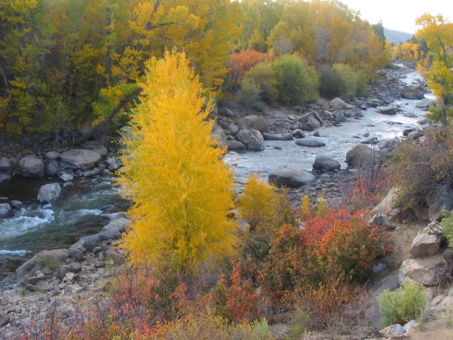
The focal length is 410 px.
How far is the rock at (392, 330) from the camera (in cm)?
541.8
